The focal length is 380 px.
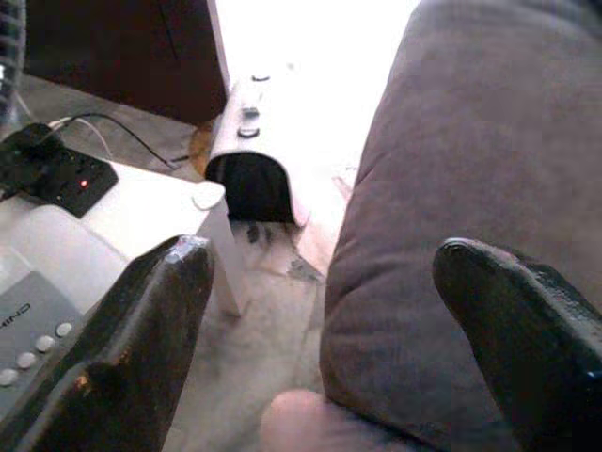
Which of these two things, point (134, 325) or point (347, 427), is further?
point (347, 427)

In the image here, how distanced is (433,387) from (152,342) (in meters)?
0.173

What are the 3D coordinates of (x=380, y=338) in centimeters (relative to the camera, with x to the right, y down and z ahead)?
(4.3, 6.3, 20.7)

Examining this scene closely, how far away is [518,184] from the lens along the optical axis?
23.4 cm

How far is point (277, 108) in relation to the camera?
33.15 inches

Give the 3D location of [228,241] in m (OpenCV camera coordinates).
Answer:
(-0.118, 0.028, 0.605)

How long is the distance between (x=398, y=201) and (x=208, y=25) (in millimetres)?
817

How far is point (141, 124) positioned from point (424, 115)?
3.493ft

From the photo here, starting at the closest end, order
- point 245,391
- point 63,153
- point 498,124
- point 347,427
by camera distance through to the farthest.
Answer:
point 347,427 < point 498,124 < point 63,153 < point 245,391

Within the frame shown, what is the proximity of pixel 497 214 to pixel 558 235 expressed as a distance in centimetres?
3.5

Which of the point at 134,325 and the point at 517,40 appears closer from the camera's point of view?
the point at 134,325

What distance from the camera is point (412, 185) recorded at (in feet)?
0.816

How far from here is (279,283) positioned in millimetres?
842

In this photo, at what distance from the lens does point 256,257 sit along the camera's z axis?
88.1 cm

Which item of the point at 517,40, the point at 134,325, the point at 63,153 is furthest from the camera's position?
the point at 63,153

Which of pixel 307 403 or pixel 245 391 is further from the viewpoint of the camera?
pixel 245 391

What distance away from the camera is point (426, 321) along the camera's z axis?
19.9 centimetres

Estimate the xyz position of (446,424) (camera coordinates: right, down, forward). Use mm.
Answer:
(77, 106, 200)

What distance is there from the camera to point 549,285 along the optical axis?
2.77 inches

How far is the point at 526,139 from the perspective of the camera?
0.847ft

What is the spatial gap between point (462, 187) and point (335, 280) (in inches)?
3.97

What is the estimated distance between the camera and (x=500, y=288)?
0.076 m

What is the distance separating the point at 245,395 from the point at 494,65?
662 mm
